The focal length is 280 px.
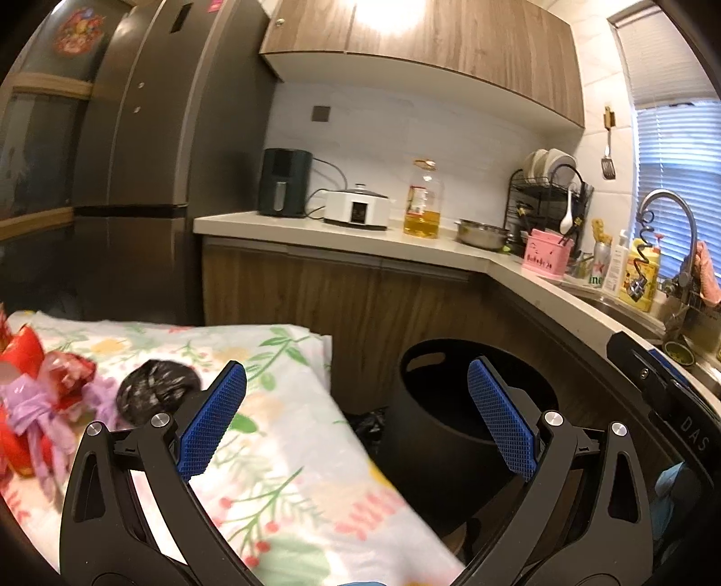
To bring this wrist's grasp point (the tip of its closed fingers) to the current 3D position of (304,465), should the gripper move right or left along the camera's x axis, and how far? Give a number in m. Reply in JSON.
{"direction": "left", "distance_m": 0.054}

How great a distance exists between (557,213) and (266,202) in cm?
135.7

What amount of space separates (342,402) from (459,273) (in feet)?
2.118

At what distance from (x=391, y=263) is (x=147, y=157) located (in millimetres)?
871

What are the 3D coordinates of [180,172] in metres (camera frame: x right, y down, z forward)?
(-0.531, -0.343, 0.642)

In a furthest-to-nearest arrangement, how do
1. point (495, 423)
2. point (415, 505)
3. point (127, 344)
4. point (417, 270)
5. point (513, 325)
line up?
point (417, 270) → point (513, 325) → point (127, 344) → point (415, 505) → point (495, 423)

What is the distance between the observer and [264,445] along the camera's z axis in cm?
24.6

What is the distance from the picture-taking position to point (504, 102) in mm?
923

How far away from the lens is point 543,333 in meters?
0.500

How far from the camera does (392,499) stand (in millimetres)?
211

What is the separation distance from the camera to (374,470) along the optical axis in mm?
248

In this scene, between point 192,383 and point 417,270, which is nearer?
point 192,383

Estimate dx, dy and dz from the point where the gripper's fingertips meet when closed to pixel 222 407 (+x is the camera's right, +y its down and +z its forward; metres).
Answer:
(-0.050, 0.010, -0.044)

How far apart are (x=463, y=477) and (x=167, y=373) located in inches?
12.81

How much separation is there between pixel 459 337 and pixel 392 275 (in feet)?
1.079

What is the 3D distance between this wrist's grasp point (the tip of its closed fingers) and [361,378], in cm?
88.1

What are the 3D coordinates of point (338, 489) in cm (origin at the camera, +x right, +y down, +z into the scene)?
(-1.9, 19.5, 21.2)

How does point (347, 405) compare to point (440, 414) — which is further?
point (347, 405)

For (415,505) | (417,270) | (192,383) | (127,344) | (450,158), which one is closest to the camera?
(192,383)

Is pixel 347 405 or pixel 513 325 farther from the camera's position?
pixel 347 405

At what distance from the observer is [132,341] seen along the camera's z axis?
0.337 meters

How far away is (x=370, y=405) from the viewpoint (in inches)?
39.60

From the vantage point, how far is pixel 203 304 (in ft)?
2.954

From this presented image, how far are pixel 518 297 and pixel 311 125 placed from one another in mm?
1198

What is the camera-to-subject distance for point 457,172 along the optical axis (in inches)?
48.90

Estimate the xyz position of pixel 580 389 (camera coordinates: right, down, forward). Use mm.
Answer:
(398, 184, 345)

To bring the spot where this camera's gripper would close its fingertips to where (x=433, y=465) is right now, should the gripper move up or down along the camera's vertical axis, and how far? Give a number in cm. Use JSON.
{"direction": "down", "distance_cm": 14.8}
